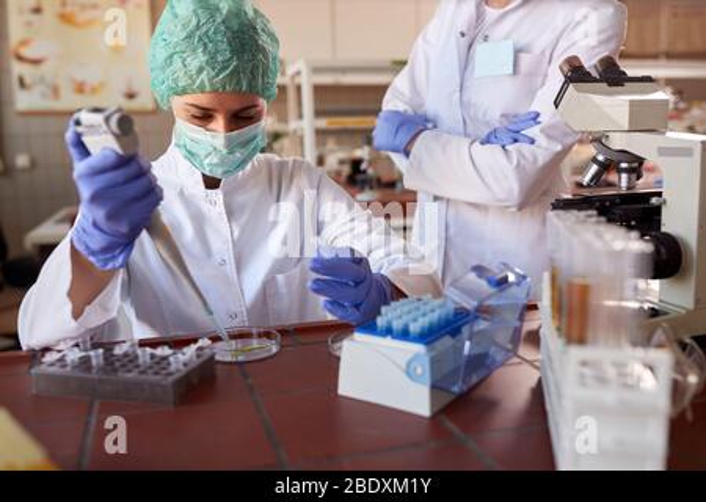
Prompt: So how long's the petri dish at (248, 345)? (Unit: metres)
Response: 0.09 metres

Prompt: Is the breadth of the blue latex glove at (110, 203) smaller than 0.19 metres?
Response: yes

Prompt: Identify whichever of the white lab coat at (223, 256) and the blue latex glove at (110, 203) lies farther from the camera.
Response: the white lab coat

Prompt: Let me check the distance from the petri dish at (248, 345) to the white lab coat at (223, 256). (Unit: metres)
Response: 0.27 metres

